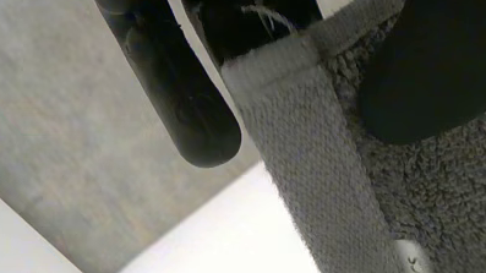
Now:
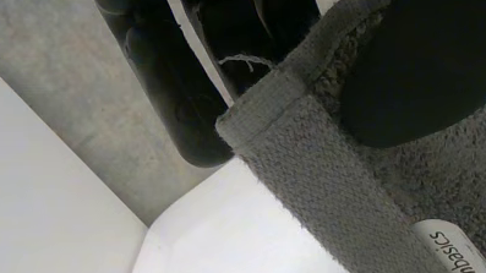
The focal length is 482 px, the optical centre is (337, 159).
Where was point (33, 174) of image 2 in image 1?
out of view
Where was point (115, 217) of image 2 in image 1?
out of view
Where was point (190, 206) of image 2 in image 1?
[146, 267]
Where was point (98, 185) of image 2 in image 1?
[47, 249]
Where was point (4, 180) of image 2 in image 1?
out of view
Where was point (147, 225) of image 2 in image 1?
out of view
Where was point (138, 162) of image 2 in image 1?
[91, 222]
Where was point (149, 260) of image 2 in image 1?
out of view
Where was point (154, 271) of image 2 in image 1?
out of view
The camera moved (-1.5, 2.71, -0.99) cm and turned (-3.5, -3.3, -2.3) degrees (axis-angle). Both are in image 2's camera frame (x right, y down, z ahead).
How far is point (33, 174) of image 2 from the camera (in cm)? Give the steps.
Match in image 1: out of view, so can't triangulate
Depth by eye ≈ 51.2 cm
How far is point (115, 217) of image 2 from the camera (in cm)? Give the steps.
Match in image 1: out of view, so can't triangulate
Depth by eye ≈ 60.0 cm
